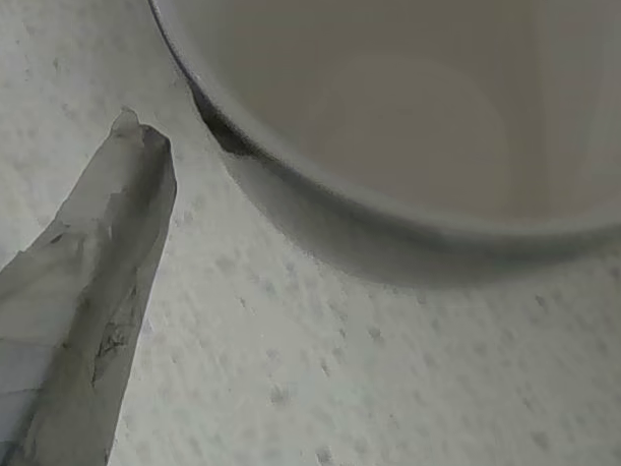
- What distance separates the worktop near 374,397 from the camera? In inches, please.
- 6.2 inches.
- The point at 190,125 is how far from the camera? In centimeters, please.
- 17.4 centimeters.
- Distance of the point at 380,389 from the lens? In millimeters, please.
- 158 millimeters.
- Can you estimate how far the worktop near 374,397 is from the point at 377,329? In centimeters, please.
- 1.6 centimeters.
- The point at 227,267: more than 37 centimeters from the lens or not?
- No.
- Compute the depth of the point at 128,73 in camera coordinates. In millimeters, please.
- 177 millimeters.
